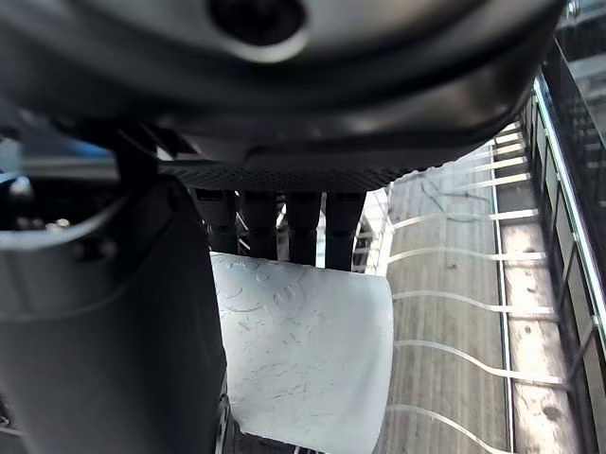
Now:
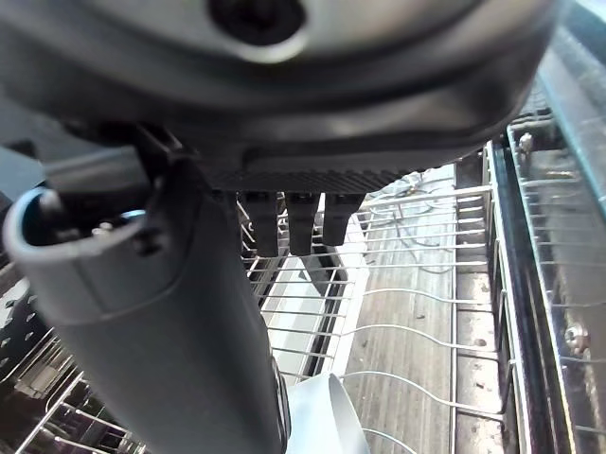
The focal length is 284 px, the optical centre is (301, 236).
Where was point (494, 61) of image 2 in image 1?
on the gripper
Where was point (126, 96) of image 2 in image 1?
on the gripper
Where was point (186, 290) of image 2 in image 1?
on the gripper
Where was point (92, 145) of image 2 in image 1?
moved
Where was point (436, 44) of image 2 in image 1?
on the gripper
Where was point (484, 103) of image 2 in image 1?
on the gripper
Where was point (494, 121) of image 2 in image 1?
on the gripper
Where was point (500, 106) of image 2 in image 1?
on the gripper
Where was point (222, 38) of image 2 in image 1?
on the gripper
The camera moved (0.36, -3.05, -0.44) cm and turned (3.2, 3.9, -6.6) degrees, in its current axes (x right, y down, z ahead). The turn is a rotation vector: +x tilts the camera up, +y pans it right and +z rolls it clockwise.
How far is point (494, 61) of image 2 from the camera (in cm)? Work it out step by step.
In image 1: it moves with the camera, so can't triangulate
Depth by eye: about 4.5 cm
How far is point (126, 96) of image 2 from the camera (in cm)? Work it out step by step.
In image 1: it moves with the camera, so can't triangulate
Depth by eye: about 4.7 cm
